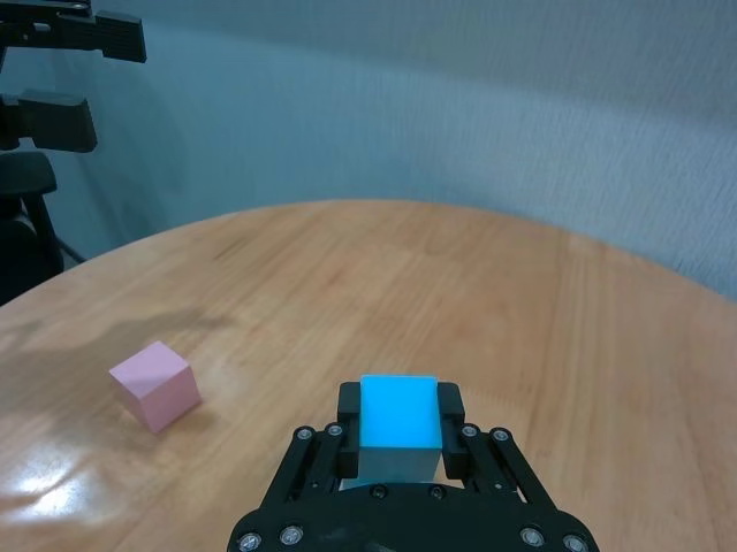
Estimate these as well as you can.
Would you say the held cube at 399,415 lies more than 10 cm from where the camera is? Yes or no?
Yes.
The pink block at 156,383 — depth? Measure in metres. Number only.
0.232
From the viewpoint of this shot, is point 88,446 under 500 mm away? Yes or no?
Yes.
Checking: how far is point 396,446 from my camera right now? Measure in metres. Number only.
0.146
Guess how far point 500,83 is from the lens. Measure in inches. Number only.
16.7
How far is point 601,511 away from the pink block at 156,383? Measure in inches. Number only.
8.9
